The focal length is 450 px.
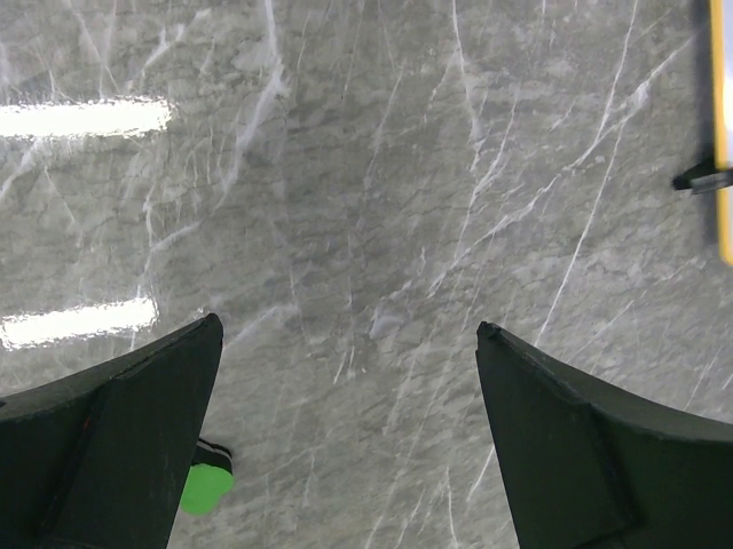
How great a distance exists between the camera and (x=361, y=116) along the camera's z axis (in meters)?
0.262

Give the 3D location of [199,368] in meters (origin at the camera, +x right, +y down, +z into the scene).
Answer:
(-0.049, 0.027, 0.133)

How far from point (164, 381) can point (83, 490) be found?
33mm

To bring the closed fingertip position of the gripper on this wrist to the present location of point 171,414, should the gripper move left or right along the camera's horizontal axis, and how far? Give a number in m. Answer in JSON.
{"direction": "left", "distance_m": 0.044}

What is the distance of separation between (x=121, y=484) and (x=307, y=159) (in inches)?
7.92

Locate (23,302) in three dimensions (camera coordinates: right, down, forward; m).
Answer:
(-0.178, 0.013, 0.231)

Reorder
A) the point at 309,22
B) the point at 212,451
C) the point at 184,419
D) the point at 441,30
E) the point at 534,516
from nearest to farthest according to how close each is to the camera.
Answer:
the point at 534,516 → the point at 184,419 → the point at 309,22 → the point at 441,30 → the point at 212,451

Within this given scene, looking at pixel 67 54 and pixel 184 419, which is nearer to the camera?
pixel 184 419

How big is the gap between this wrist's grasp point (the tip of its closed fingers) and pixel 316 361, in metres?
0.156

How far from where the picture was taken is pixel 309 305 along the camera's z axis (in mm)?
285

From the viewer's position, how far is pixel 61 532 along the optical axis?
7.7 centimetres

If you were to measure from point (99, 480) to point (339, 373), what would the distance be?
22.7 centimetres

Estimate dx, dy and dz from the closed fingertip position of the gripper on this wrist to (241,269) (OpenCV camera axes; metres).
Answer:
(-0.067, -0.022, 0.115)

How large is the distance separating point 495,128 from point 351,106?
100 mm

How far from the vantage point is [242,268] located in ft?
0.867

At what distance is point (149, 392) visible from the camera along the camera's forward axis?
0.102m

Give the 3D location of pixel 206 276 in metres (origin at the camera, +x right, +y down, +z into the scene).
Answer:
(-0.091, -0.001, 0.259)

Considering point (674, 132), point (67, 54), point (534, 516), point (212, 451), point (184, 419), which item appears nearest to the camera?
point (534, 516)

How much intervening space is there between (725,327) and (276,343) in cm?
44.3

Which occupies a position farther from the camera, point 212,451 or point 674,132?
point 674,132

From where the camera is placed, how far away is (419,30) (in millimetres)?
259

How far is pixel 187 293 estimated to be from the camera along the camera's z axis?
25.8 centimetres

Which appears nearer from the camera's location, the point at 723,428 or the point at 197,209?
the point at 723,428

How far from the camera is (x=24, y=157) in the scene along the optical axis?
0.701 feet

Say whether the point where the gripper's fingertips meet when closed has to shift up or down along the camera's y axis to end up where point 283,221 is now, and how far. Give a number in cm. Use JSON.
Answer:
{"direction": "up", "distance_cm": 5.1}

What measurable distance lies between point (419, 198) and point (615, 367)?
0.259 meters

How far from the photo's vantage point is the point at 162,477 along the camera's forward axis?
0.109m
